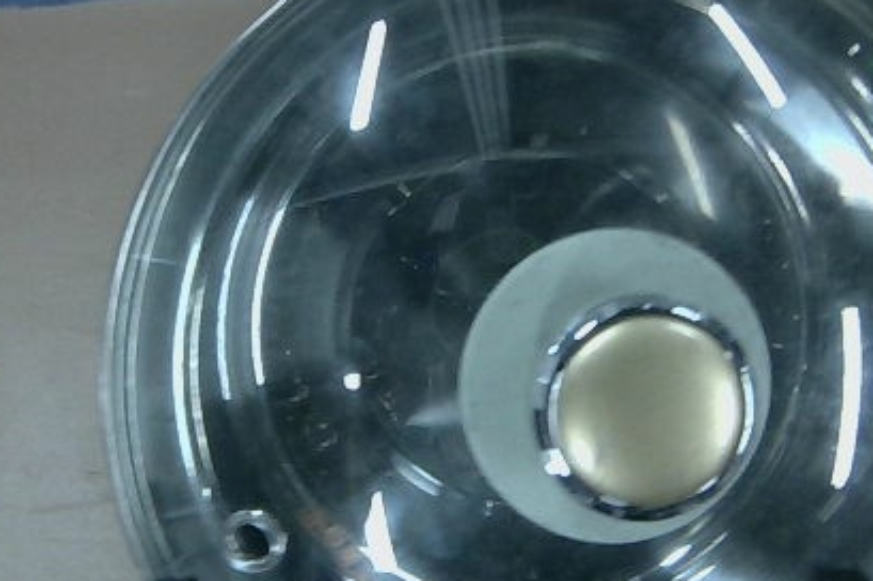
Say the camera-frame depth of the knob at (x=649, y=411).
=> 7.6 in.
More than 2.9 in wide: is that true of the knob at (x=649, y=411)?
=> No.
